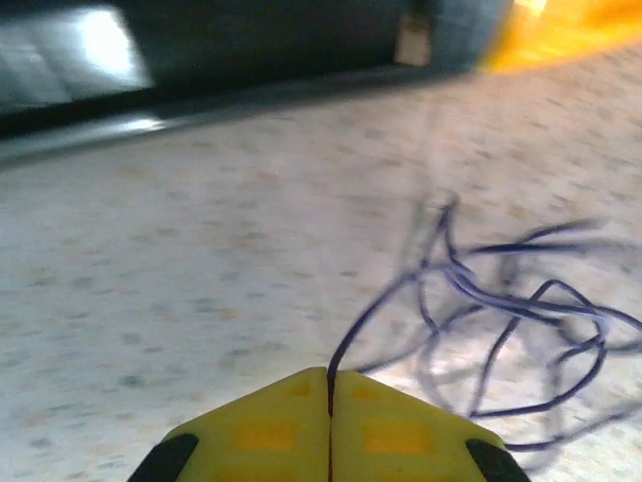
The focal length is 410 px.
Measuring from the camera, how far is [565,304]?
0.405ft

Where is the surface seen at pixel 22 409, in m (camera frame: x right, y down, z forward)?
(-0.076, 0.043, 0.105)

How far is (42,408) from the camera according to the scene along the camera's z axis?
0.105 m

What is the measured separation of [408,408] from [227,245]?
59 mm

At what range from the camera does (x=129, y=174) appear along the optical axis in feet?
0.331

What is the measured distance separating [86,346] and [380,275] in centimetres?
7.9

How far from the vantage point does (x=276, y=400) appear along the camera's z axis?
75 mm

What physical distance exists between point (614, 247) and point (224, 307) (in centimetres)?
11.7

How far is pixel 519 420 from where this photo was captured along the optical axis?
12.7cm

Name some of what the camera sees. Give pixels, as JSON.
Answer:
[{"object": "dark blue cable", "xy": [516, 306]}]

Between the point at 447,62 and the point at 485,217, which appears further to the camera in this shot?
the point at 485,217

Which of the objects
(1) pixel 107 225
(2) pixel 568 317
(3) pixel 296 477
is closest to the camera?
(3) pixel 296 477

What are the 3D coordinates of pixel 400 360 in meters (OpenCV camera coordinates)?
(0.023, 0.034, 0.118)

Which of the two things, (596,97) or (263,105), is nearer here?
(263,105)

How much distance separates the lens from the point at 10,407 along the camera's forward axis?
4.10 inches

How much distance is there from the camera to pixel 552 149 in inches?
4.57

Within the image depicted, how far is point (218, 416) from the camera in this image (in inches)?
2.74

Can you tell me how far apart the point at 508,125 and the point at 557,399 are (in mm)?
86
